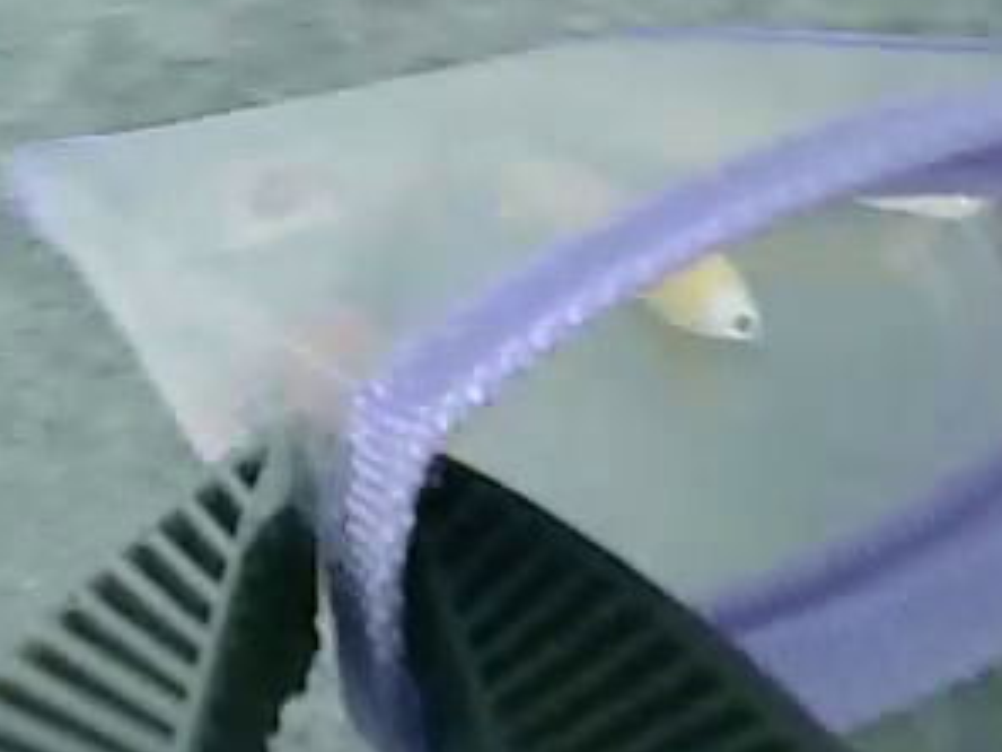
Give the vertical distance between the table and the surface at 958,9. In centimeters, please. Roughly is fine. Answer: Measured up from the table, the surface at 958,9 is at 0cm.
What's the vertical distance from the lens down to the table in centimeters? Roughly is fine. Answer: The lens's height over the table is 31cm.
